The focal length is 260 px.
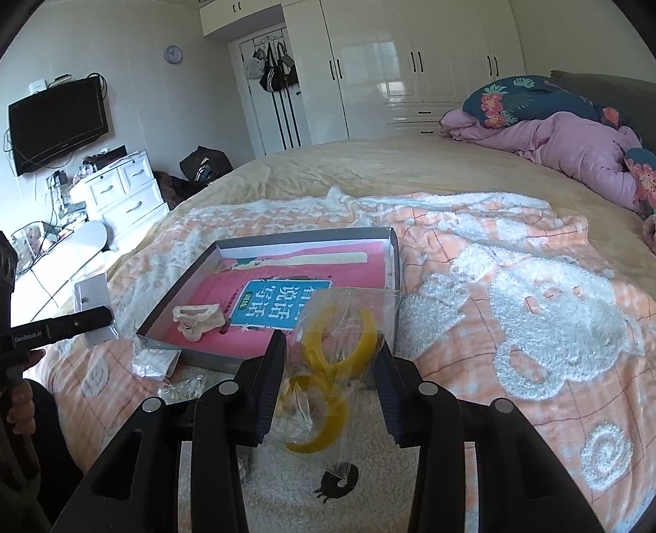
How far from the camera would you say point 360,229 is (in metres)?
0.38

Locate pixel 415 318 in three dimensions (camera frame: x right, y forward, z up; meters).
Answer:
(0.090, 0.258, -0.054)

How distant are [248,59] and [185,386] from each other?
12.285 feet

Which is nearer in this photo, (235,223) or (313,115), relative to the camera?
(235,223)

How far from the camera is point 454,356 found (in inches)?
8.08

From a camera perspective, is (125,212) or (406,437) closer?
(406,437)

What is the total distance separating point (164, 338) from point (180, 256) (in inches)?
10.01

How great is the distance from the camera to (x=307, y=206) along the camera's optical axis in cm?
59.1

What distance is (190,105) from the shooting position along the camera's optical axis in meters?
2.03

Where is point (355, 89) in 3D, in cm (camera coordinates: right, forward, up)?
(27.1, 215.7, 175.1)

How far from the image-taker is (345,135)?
247.2 cm

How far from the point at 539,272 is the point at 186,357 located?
1.437ft

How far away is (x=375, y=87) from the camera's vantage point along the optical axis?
2113 millimetres

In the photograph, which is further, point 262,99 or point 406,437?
point 262,99

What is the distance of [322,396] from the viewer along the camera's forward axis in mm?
102

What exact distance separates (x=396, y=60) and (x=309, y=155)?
171.7 centimetres

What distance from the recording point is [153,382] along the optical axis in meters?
0.23

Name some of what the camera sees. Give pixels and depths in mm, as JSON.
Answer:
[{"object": "cream clip", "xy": [198, 319], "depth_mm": 284}, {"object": "tray", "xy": [180, 291], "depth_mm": 348}]
